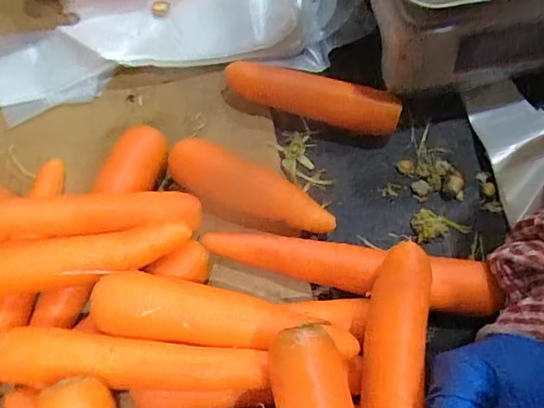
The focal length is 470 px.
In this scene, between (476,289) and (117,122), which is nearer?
(476,289)

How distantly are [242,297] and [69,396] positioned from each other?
0.356 feet

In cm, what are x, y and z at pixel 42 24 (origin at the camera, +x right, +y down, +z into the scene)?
(-21.3, -16.7, 43.4)

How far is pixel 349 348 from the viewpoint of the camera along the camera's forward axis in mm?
285

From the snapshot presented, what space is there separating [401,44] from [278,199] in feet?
0.474

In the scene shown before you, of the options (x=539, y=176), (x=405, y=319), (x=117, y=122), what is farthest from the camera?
(x=117, y=122)

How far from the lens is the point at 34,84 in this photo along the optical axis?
1.325 ft

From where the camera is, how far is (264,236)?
340 millimetres

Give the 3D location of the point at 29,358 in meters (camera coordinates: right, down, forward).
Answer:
(-0.142, 0.091, 0.274)

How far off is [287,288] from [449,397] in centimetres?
13.6

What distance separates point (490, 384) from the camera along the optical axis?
9.45 inches

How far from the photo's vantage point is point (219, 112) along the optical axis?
39.3cm

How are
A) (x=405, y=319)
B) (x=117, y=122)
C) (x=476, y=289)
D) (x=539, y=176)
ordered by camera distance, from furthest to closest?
(x=117, y=122) > (x=539, y=176) > (x=476, y=289) > (x=405, y=319)

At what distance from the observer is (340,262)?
0.327m

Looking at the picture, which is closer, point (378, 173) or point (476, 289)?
point (476, 289)

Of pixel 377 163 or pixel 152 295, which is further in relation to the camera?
pixel 377 163

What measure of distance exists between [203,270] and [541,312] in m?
0.211

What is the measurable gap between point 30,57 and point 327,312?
0.330 meters

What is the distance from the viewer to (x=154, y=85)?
405 millimetres

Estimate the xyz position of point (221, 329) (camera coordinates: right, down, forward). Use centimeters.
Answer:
(-3.0, 7.5, 27.9)

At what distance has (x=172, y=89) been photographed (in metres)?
0.404

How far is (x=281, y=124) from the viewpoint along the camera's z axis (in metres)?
0.389

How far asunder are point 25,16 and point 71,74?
0.091 meters
